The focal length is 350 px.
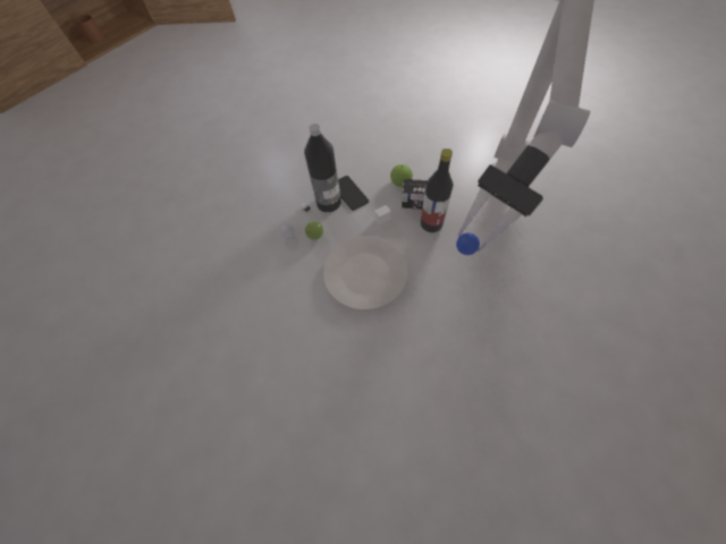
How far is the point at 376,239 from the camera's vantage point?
111.1 cm

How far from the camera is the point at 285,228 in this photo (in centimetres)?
112.1

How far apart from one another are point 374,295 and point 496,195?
43.0cm

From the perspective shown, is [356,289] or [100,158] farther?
[100,158]

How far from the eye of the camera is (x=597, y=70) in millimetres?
1525

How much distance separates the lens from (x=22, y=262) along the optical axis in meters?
1.15

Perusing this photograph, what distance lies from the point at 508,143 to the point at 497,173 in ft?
1.20

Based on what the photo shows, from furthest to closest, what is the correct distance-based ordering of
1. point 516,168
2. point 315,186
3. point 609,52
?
point 609,52
point 315,186
point 516,168

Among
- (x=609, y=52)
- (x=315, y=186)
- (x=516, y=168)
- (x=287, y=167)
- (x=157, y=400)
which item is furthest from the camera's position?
(x=609, y=52)

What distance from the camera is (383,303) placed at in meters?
1.00

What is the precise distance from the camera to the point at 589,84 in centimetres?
148.2

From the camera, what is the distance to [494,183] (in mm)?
805

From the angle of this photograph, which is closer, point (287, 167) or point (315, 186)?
point (315, 186)

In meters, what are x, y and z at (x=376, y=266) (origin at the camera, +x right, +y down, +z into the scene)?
(0.041, -0.016, 1.081)

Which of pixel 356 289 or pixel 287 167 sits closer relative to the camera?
pixel 356 289

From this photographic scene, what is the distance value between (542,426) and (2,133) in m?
2.28

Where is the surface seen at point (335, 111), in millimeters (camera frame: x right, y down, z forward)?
(-117, -674, 1461)

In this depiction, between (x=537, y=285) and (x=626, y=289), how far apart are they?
0.829 ft

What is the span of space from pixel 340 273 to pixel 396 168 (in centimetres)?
42.2

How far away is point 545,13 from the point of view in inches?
69.94

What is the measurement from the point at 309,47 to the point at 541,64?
4.041ft

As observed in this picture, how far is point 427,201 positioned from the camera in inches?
40.64

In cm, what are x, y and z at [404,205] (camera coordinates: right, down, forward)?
(14.1, -22.5, 118.2)
